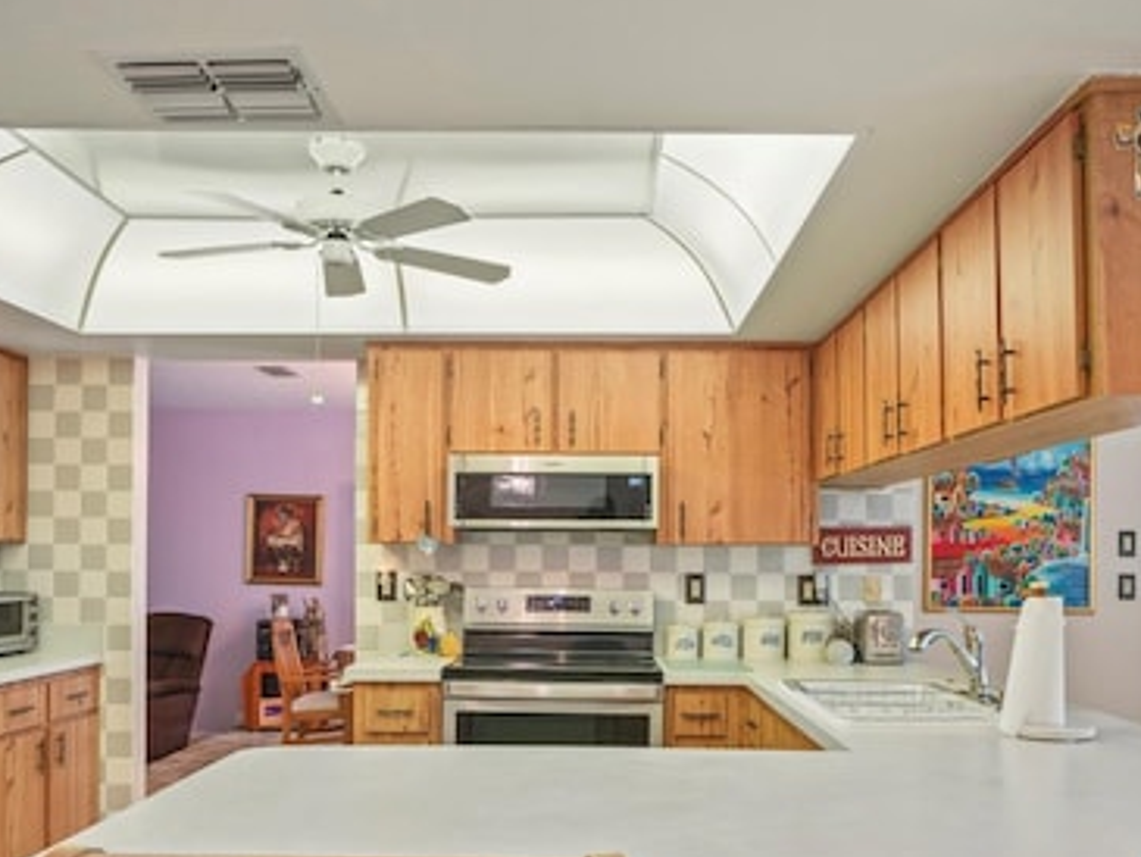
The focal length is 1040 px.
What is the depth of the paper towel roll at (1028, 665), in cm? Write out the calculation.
Edge pixels: (1033, 595), (1033, 728)
Actual span ≈ 28.7 cm
Span in the image = 728 - 595 = 133 px
Distance = focal length * actual span / span in the image = 1040 * 28.7 / 133 = 224.4 cm
